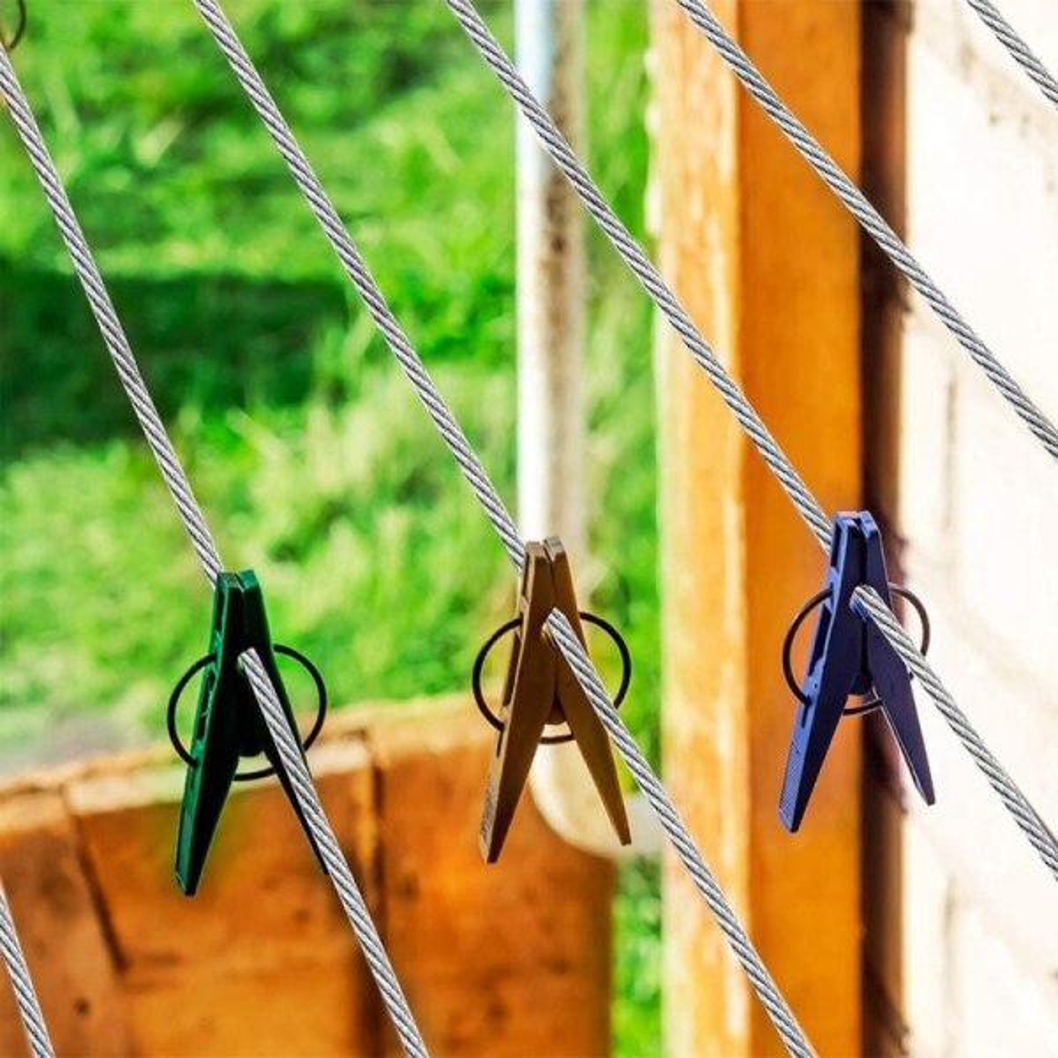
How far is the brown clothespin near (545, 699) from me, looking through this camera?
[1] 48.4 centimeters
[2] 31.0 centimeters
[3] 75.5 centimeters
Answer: [3]
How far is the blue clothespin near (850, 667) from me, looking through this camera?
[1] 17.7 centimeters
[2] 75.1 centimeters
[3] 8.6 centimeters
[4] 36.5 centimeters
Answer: [2]
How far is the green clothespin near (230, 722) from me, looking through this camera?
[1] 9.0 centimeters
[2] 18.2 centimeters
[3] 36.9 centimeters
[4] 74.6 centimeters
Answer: [4]
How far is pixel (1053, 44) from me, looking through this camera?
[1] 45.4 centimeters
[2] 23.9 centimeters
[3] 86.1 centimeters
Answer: [3]
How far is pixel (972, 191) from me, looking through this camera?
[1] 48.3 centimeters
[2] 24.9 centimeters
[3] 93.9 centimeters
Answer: [3]
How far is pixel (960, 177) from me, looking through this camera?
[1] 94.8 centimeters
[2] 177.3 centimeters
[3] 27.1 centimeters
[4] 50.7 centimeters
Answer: [1]
